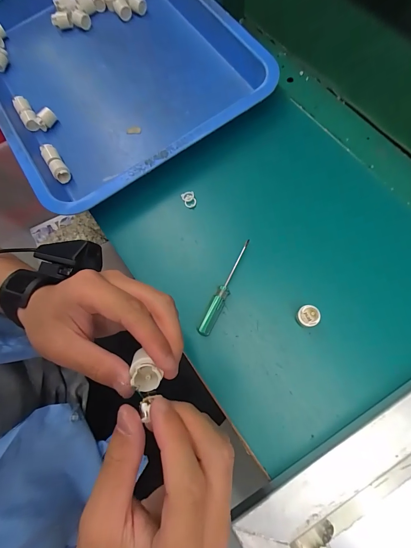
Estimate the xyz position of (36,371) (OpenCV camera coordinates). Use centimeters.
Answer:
(-21.3, 12.2, 37.2)

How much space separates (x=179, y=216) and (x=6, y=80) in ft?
1.17

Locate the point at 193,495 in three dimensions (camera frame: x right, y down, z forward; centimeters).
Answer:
(-0.5, 10.3, 13.7)

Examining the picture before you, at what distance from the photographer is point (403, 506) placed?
263 mm

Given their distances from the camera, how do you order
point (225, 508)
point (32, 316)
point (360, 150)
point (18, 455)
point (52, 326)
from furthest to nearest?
point (360, 150) → point (18, 455) → point (32, 316) → point (52, 326) → point (225, 508)

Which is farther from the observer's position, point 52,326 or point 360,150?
point 360,150

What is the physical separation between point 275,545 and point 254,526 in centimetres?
2.1

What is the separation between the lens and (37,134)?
0.43m

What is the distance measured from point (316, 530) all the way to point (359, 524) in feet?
0.13

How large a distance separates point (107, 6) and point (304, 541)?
0.74 meters

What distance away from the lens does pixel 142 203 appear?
413mm

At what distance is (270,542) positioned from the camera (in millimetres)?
248

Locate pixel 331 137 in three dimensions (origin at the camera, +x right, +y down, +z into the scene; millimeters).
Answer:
(159, -172, 372)

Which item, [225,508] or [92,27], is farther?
[92,27]

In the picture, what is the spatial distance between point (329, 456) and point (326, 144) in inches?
13.68

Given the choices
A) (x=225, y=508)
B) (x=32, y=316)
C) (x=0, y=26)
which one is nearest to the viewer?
(x=225, y=508)

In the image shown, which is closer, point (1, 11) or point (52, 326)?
point (52, 326)

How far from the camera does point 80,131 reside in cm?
59.1

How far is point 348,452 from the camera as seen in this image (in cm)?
26.0

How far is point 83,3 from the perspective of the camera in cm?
47.9

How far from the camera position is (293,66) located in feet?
1.37

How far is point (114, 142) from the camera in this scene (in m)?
0.61

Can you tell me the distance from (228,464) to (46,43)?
659mm
